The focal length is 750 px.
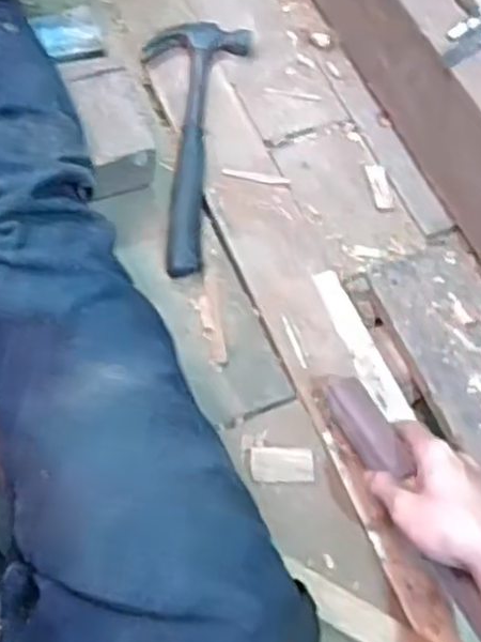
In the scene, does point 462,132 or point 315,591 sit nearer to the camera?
point 315,591

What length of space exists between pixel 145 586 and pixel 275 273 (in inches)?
15.28

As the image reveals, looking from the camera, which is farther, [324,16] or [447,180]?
[324,16]

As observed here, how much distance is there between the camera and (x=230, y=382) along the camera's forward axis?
71.2 cm

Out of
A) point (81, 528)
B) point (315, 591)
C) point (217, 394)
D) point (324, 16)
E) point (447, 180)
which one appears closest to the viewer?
point (81, 528)

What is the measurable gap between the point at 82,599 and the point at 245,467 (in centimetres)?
25.6

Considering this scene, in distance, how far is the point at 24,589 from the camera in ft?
1.544

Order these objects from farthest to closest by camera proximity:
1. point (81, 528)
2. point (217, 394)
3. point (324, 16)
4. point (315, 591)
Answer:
point (324, 16) → point (217, 394) → point (315, 591) → point (81, 528)

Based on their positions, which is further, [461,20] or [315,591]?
[461,20]

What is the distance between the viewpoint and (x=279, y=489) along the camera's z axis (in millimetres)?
669

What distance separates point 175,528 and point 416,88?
1.761 feet

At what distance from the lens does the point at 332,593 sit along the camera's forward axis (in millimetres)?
638

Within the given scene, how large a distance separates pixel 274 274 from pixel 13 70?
0.317 meters

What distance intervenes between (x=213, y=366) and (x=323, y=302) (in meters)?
0.126

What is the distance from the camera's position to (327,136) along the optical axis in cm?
83.2

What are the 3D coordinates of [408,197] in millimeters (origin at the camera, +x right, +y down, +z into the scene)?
(181, -134, 805)

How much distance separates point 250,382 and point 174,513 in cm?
27.4

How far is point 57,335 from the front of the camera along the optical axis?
476 mm

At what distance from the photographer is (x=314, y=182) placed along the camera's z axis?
31.73 inches

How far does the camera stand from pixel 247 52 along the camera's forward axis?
866mm

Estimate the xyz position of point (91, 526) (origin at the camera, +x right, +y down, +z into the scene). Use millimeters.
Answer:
(-86, 116, 451)

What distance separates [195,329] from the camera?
0.726 m

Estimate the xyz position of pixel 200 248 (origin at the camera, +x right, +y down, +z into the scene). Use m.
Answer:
(-0.041, -0.074, 0.756)
